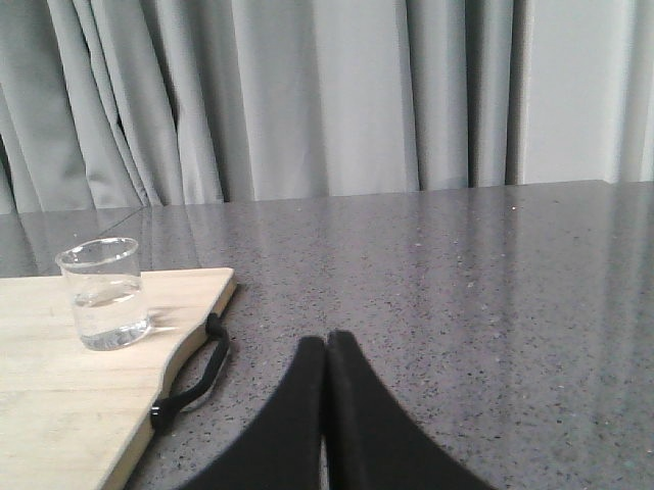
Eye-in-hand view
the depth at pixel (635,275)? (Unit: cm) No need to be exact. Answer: About 41 centimetres from the camera.
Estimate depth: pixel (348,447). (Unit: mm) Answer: About 73 millimetres from the camera.
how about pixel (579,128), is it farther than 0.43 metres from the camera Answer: yes
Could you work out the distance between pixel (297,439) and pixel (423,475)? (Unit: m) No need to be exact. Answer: roughly 0.02 metres
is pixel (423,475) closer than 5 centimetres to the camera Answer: no
